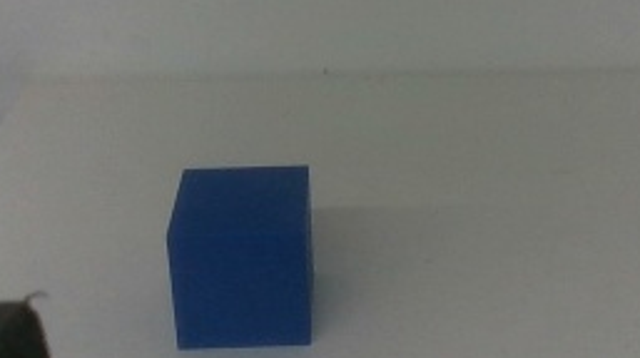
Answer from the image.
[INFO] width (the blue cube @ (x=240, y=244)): 5.0 centimeters
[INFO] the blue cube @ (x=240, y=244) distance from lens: 40.5 centimeters
